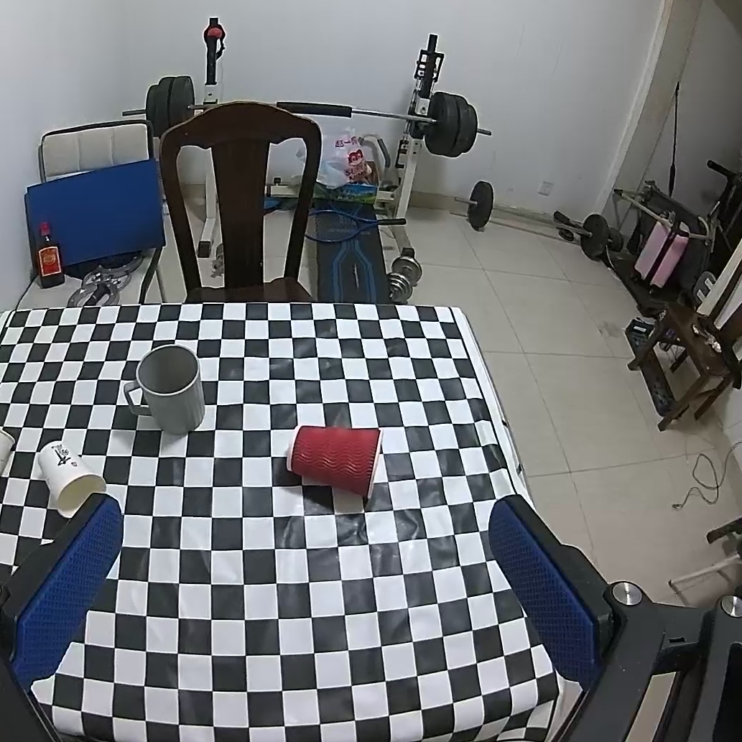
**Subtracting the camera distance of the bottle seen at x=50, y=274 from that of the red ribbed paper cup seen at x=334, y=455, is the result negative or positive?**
negative

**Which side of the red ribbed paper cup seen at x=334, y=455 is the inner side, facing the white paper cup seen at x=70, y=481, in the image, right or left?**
left

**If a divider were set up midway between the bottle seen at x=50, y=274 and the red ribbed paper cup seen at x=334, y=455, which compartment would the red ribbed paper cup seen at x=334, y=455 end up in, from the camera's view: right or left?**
right

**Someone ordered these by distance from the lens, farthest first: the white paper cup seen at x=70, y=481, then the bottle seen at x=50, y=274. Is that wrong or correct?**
wrong

